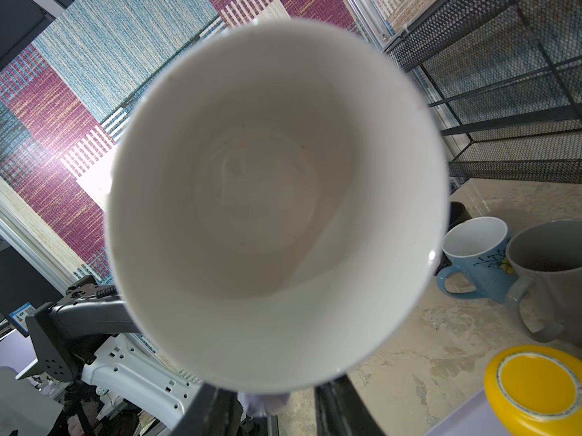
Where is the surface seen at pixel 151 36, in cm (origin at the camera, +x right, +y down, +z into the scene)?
(-34.2, -41.7, 57.6)

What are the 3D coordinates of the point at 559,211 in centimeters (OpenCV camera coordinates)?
(45.5, -1.1, 44.5)

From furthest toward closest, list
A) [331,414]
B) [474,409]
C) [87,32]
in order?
[87,32] > [474,409] > [331,414]

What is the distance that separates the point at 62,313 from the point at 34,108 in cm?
54.9

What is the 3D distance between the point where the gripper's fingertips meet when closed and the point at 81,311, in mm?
352

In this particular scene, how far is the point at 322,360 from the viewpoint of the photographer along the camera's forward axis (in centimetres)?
6.3

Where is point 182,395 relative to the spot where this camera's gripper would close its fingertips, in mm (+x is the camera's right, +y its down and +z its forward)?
(-169, 220, 295)

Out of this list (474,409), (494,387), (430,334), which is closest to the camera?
(494,387)

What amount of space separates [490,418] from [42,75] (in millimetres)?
1020

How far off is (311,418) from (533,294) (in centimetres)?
37.8

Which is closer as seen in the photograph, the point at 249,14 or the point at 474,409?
the point at 474,409

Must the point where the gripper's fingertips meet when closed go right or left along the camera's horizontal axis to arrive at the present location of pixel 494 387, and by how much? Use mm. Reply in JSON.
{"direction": "right", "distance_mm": 189}

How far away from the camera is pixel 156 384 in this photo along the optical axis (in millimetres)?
381

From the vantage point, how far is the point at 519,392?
0.219 m

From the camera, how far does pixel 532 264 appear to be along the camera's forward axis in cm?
31.3

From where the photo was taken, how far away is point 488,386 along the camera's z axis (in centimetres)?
23.7

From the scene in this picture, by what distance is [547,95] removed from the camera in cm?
45.4

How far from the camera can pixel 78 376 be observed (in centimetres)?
34.9

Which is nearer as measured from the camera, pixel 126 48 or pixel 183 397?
pixel 183 397

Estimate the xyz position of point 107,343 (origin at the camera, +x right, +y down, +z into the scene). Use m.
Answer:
(-0.295, 0.189, 0.378)

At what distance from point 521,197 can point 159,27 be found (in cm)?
88.4

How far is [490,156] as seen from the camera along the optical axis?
60.9 cm

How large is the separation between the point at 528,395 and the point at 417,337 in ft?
0.744

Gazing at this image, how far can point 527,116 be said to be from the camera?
1.547ft

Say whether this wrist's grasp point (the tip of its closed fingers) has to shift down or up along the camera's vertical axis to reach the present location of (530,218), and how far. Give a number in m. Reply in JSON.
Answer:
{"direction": "up", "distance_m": 0.048}

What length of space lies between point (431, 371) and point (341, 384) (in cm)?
40.2

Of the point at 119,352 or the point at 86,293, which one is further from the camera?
the point at 119,352
